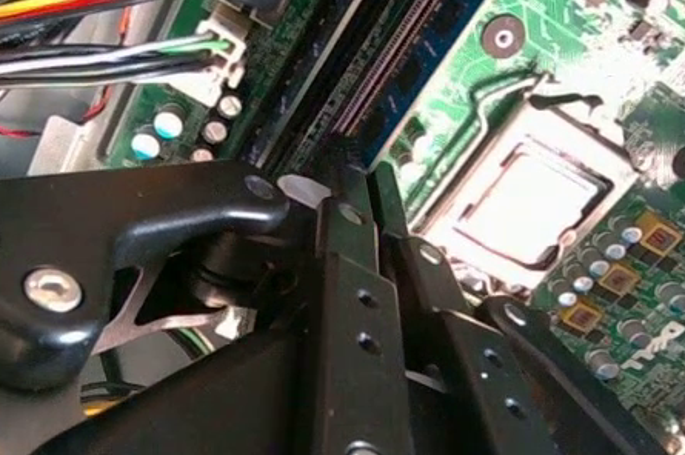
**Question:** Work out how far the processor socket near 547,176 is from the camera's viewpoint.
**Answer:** 18.2 centimetres

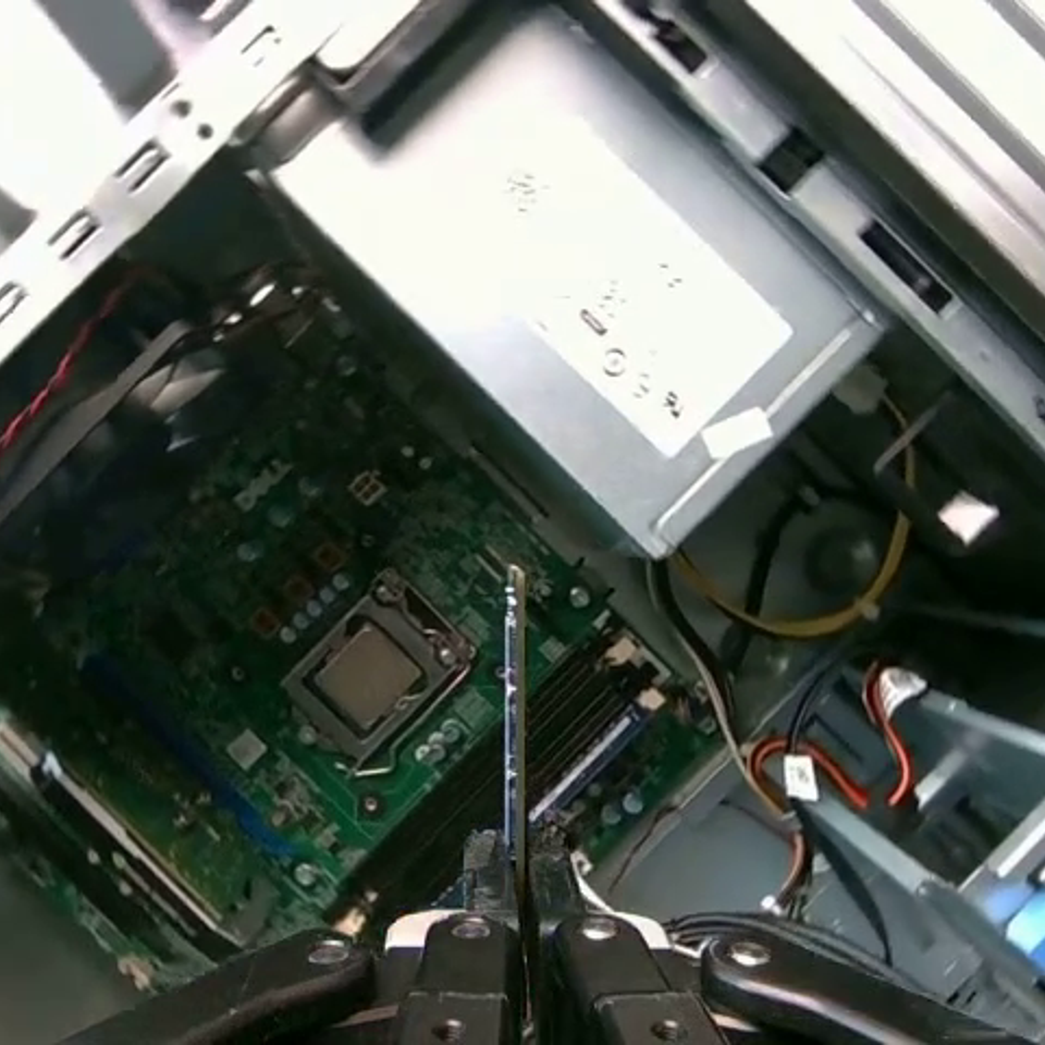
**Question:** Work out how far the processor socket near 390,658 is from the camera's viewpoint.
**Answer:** 34.1 centimetres

